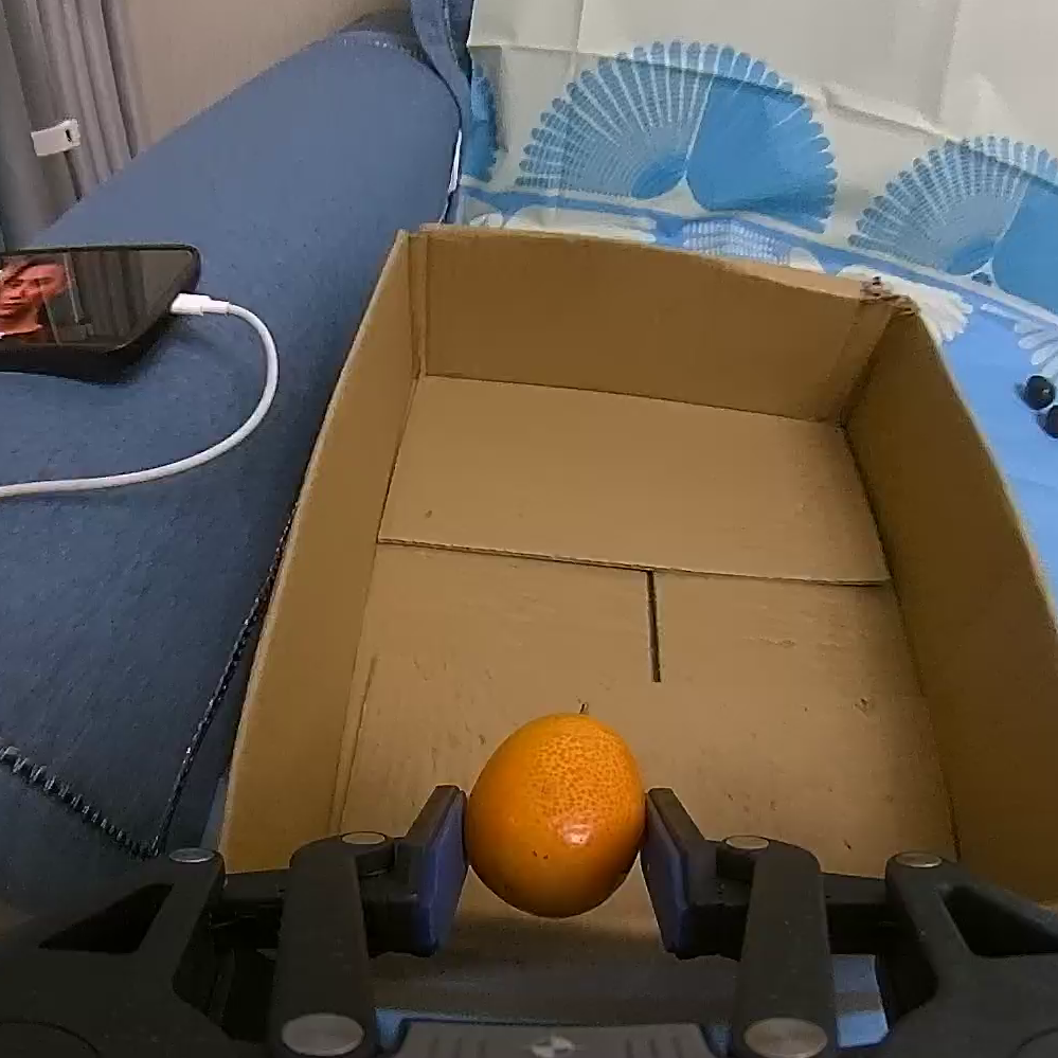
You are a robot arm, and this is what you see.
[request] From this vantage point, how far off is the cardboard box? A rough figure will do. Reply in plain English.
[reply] The cardboard box has a depth from the camera of 16 inches.
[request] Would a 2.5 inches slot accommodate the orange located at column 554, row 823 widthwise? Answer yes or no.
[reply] Yes.
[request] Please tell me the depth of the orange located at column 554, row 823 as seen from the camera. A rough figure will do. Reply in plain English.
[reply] From the lens, the orange located at column 554, row 823 is about 5 inches away.
